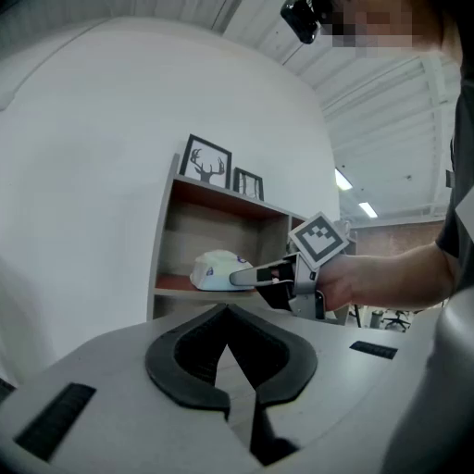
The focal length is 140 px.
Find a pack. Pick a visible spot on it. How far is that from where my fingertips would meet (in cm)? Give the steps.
Where the fingertips would meet: pixel (231, 300), depth ≈ 11.0 cm
Pack: pixel (218, 271), depth ≈ 27.1 cm
Forward = object depth − fingertip depth = 27.1 − 11.0 = 16.1 cm
Right of the fingertips ≈ -1.6 cm
Down from the fingertips ≈ 1.6 cm
Distance = √(forward² + right² + down²) = √(16.1² + (-1.6)² + 1.6²) = 16.3 cm
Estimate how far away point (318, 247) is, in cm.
17.0
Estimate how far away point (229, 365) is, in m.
0.405
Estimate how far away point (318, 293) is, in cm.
17.6
